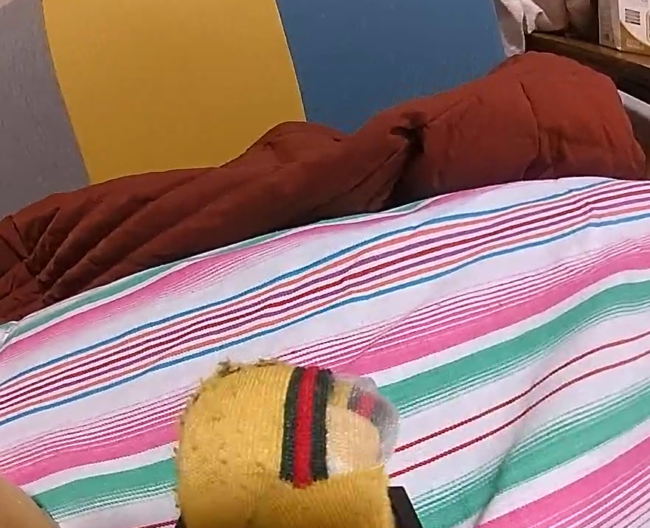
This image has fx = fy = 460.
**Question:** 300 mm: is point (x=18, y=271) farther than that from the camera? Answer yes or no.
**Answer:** Yes

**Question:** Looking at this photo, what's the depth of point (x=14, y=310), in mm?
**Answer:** 401 mm

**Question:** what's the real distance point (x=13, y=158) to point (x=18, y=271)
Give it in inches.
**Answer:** 15.5 in

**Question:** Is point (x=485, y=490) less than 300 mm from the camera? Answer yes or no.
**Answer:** Yes

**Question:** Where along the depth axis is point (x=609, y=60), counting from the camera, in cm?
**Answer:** 66.1 cm

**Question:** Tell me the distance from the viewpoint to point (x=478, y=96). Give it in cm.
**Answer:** 26.1 cm

